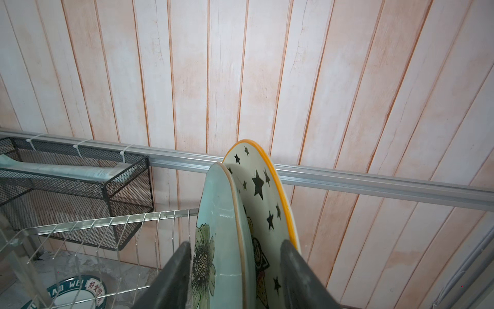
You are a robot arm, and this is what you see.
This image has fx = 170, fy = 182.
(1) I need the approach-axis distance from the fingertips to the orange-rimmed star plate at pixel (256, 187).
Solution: 6.7 cm
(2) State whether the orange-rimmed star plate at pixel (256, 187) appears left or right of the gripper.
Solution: Right
